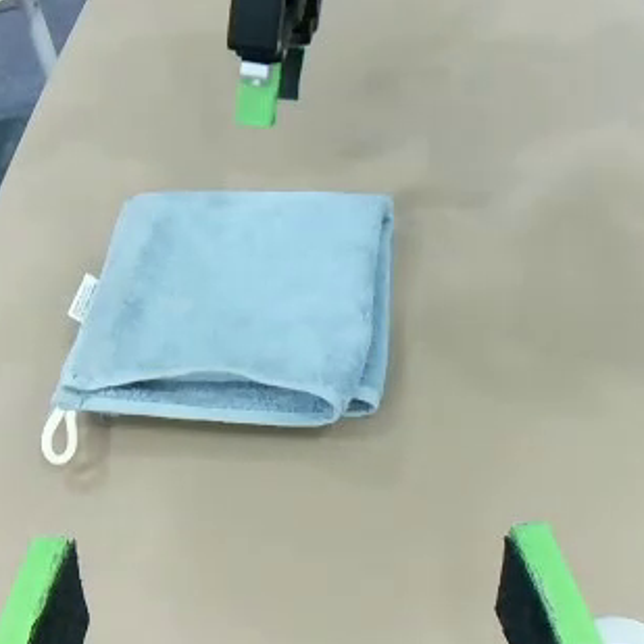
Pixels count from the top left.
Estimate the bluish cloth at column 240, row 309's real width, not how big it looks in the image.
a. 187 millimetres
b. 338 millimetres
a.
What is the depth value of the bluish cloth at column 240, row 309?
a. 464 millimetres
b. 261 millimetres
a.
